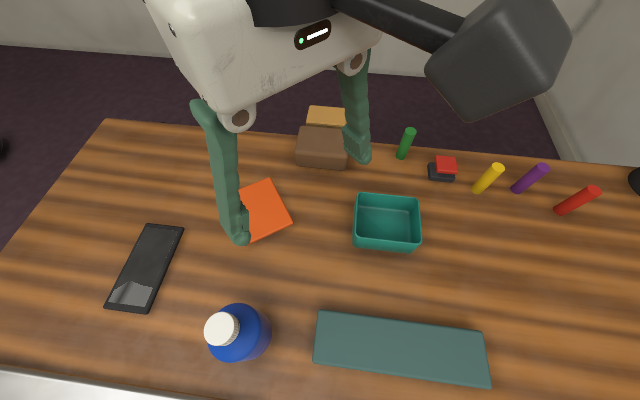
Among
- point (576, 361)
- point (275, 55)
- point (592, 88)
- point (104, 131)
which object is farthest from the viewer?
point (592, 88)

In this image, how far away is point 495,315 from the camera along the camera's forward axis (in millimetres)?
400

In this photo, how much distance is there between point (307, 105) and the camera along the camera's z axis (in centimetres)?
179.7

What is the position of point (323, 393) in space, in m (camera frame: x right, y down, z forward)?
(0.005, 0.266, 0.351)

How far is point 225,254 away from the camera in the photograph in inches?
17.72

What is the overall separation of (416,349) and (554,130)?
6.453 feet

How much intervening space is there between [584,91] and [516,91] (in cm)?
213.4

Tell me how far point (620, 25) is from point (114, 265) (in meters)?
2.331

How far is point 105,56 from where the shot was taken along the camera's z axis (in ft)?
6.879

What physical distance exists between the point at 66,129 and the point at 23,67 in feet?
3.154

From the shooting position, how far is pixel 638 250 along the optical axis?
0.454 metres

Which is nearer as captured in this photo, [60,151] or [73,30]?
[60,151]

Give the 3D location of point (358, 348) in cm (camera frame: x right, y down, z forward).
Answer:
(5.3, 20.6, 35.4)

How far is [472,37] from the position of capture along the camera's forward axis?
2.40 inches

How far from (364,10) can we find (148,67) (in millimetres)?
2574

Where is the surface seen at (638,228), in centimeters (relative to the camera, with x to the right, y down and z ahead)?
(59.4, 5.3, 47.5)

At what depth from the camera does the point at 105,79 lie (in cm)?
194.4

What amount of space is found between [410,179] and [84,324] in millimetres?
616

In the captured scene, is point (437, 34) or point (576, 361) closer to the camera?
point (437, 34)

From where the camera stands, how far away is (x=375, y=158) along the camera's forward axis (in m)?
0.559

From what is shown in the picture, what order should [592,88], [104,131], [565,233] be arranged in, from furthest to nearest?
[592,88] > [104,131] > [565,233]

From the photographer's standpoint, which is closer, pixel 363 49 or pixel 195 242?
pixel 363 49

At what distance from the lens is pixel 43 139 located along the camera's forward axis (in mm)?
1635
